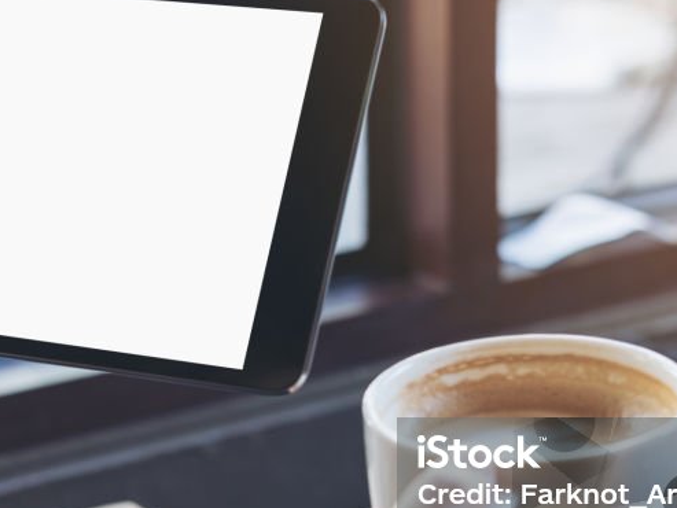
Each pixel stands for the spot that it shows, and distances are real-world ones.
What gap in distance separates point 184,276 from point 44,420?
39.0 inches

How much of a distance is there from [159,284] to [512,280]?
4.04 feet

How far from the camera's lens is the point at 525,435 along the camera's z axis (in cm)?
56

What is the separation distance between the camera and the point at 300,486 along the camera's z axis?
175 cm

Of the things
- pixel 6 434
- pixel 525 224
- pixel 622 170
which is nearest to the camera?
pixel 6 434

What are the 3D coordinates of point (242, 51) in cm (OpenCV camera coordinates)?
(-5, -10, 73)

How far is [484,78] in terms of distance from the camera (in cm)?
181

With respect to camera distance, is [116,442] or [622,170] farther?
[622,170]

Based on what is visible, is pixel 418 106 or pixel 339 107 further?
pixel 418 106

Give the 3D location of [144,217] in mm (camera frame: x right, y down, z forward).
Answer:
(-101, -19, 739)

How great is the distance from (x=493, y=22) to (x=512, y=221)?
370 mm

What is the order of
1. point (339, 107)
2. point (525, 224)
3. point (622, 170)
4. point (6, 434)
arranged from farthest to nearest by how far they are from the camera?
point (622, 170) > point (525, 224) > point (6, 434) > point (339, 107)

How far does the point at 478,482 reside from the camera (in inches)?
18.4

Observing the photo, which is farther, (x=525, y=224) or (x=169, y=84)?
(x=525, y=224)

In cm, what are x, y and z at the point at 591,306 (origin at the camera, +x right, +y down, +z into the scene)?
(35, 7, 201)

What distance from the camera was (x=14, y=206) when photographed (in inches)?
30.3

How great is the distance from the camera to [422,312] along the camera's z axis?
72.7 inches

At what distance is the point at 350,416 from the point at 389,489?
130 centimetres

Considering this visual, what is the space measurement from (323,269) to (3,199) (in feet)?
0.65

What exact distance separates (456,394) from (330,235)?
0.16m

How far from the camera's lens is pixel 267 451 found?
1.77 m

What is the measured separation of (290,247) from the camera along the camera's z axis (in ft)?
2.30

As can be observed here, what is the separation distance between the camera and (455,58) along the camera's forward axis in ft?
5.84
